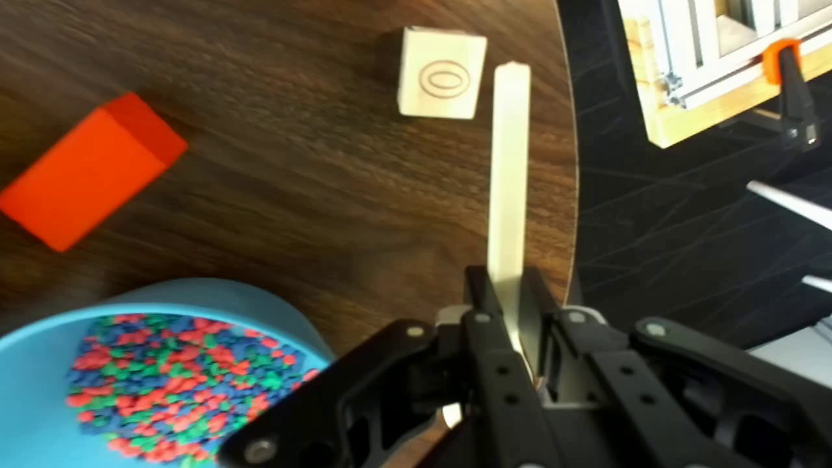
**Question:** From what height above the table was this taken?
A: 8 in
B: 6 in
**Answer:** A

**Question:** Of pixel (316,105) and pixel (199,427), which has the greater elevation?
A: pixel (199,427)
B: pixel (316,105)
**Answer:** A

